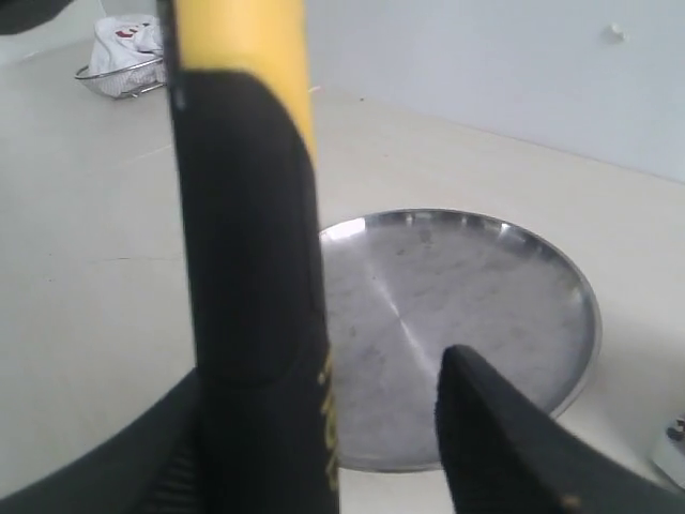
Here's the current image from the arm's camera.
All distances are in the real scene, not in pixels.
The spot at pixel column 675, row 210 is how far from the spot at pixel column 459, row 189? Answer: 186 mm.
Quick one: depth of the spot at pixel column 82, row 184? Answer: 724 mm.
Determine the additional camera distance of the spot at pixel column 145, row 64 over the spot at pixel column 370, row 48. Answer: 276 mm.
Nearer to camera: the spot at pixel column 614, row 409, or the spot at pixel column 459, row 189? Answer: The spot at pixel column 614, row 409.
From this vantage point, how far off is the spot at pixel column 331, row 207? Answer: 553 mm.
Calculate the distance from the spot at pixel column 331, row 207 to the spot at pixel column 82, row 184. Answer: 383 mm.
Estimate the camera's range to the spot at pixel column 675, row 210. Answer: 450 mm.
